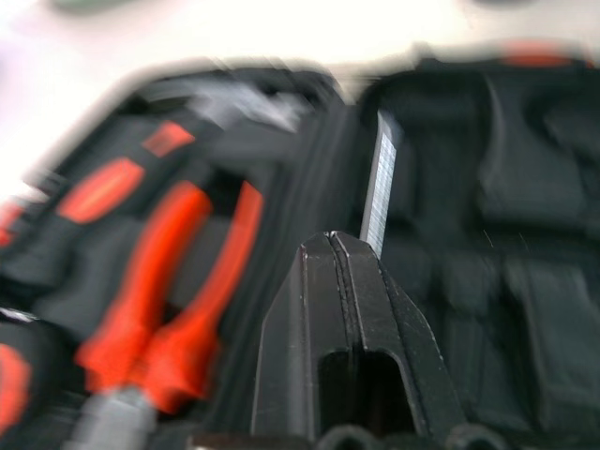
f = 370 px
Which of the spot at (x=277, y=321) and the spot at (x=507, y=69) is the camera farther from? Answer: the spot at (x=507, y=69)
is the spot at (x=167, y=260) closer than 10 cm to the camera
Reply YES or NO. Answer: NO
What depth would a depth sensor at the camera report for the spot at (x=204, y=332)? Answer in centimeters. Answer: 12.3 cm
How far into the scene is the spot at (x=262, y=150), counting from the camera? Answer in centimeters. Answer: 17.7 cm
